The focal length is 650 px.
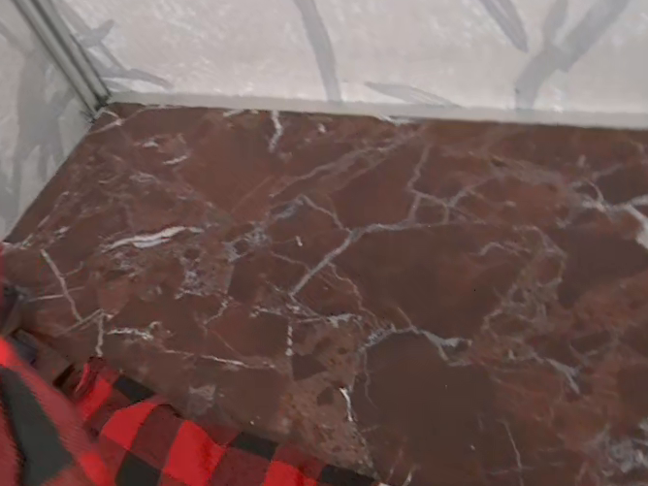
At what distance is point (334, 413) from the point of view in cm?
48.1

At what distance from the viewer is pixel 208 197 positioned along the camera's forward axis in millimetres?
686

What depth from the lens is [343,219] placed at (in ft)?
1.975

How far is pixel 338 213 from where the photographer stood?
609mm

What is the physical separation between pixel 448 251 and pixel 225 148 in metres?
0.300

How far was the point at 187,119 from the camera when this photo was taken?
789 mm

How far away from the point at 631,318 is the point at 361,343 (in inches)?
7.35

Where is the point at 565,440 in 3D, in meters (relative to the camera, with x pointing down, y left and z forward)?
(0.118, -0.148, 0.421)

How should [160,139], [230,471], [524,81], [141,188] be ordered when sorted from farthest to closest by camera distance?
1. [160,139]
2. [141,188]
3. [524,81]
4. [230,471]

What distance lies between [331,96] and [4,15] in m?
0.437

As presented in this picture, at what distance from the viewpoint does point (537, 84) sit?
62.1 centimetres

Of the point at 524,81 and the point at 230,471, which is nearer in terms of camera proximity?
the point at 230,471

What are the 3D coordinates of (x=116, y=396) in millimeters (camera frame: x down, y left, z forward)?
(124, 179, 537)

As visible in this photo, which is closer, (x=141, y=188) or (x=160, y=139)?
(x=141, y=188)

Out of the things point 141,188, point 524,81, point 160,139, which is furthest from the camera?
point 160,139

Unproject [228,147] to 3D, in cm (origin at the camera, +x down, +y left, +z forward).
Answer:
(-9.5, 11.0, 72.7)

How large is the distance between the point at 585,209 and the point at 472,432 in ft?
0.632

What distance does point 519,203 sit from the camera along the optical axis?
549 millimetres

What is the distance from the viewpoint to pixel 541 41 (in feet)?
1.933

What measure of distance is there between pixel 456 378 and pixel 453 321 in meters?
0.047

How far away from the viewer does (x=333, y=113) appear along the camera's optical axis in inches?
27.57

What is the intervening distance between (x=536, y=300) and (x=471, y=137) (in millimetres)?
180
